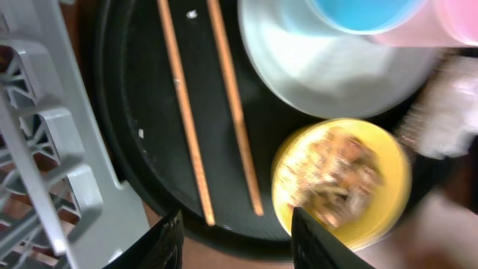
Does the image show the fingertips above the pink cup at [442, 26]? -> No.
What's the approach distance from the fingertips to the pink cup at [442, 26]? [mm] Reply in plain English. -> Only counting the approach direction, the pink cup at [442, 26] is forward of the fingertip plane by 90 millimeters.
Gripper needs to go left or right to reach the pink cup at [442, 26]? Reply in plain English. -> The pink cup at [442, 26] is positioned to the gripper's right.
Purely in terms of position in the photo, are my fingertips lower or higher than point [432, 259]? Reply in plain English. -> The fingertips are higher in the photo.
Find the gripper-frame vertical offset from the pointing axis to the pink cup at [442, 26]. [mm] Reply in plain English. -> In the end effector frame, the vertical misalignment between the approach axis and the pink cup at [442, 26] is 67 millimeters up.
